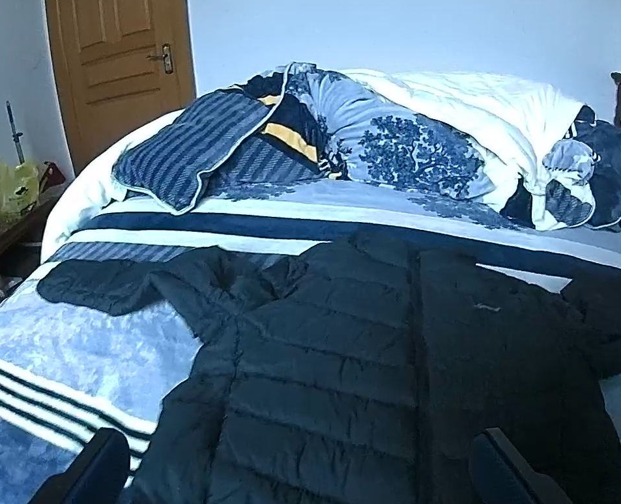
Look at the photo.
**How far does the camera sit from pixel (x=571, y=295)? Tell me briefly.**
Along the camera's viewing axis, pixel (x=571, y=295) is 53.6 centimetres out.

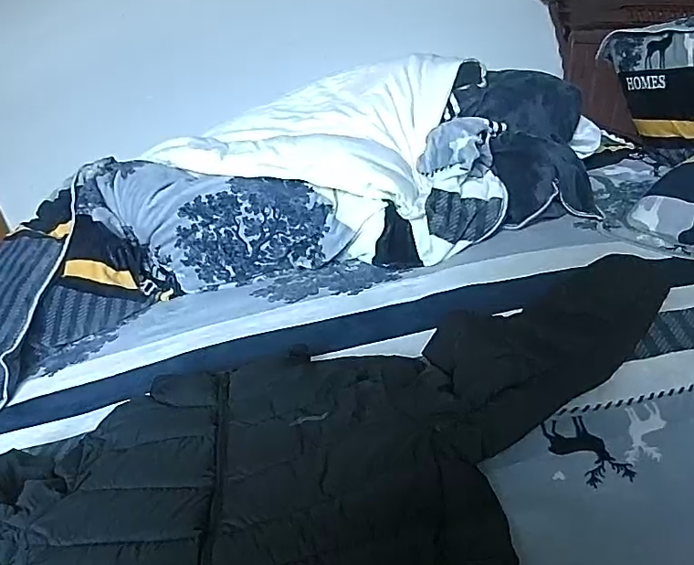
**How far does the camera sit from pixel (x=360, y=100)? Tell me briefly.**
Along the camera's viewing axis, pixel (x=360, y=100) is 119.0 centimetres out.

